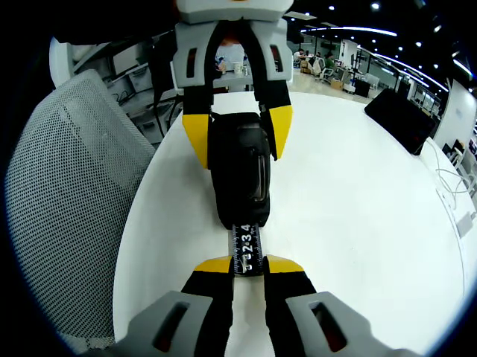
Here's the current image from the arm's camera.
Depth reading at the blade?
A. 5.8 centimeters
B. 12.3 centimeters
B.
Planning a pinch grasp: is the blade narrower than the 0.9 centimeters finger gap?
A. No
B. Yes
A.
